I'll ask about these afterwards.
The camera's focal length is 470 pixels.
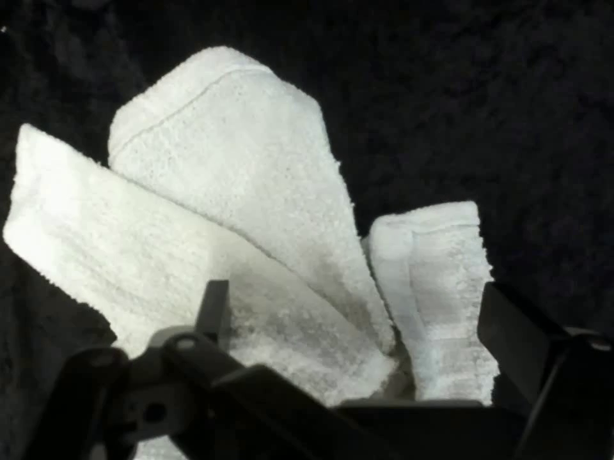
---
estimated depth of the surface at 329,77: 20.7 cm.
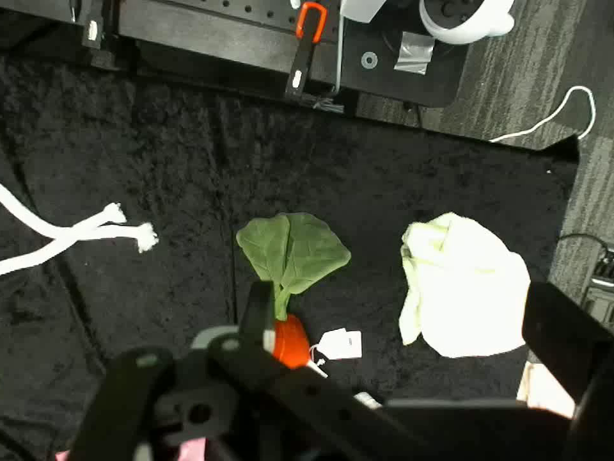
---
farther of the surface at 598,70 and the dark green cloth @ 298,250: The surface at 598,70.
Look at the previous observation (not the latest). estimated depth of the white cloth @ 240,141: 16.8 cm.
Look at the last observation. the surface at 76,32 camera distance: 55.6 cm.
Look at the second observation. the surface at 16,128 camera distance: 51.2 cm.
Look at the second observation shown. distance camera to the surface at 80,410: 56.5 cm.
